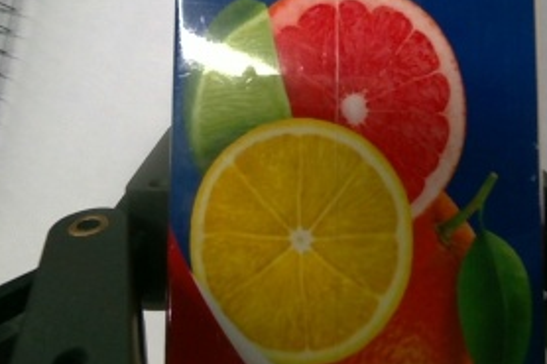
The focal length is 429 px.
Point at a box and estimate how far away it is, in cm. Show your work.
Position in the image: (347, 140)
Endpoints: (173, 131), (536, 131)
Size in pixels = 536 - 173 = 363 px
Real size: about 5.8 cm
Distance from the camera = focal length * real size / size in pixels = 429 * 5.8 / 363 = 6.9 cm
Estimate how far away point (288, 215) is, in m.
0.067
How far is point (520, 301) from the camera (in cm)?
6.7
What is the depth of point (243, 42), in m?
0.069
